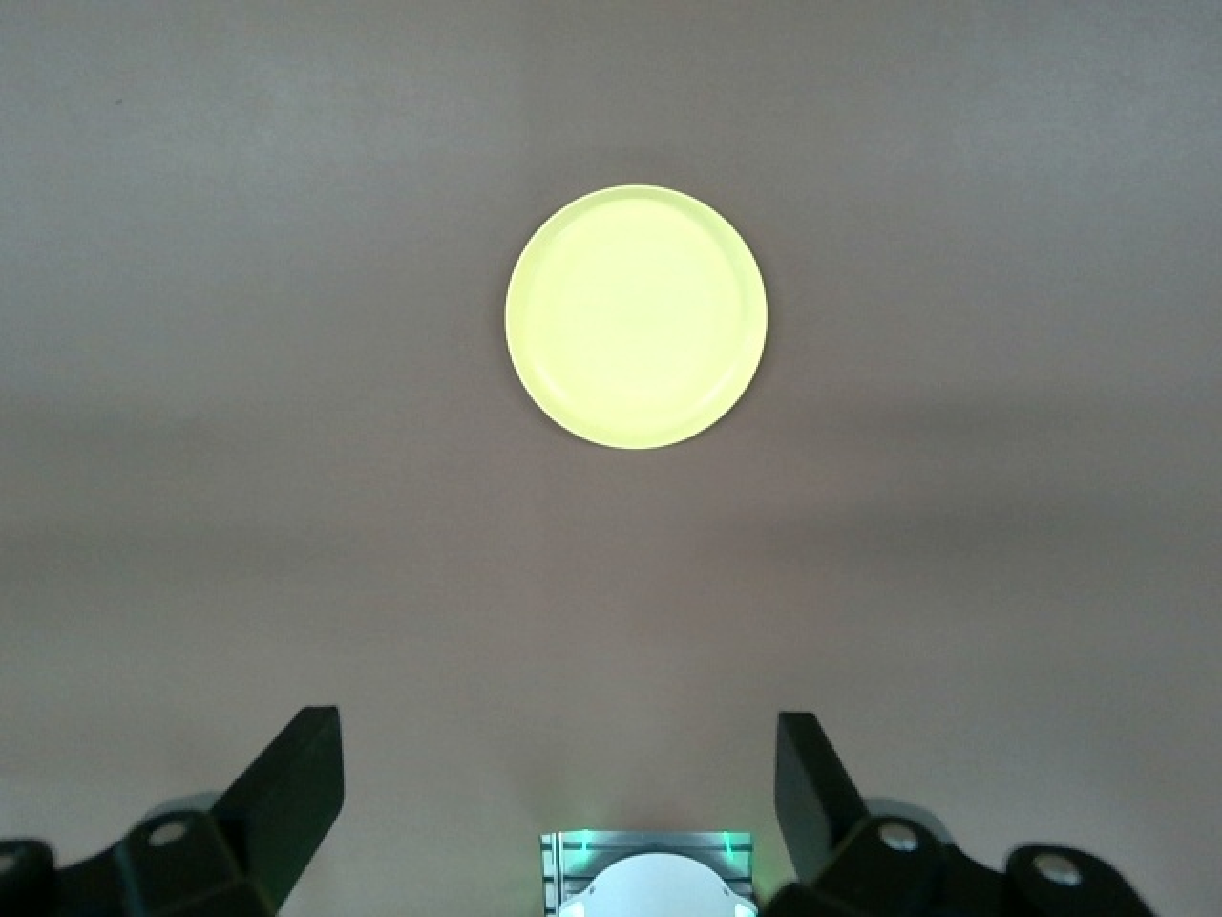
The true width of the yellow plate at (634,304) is 18 cm.
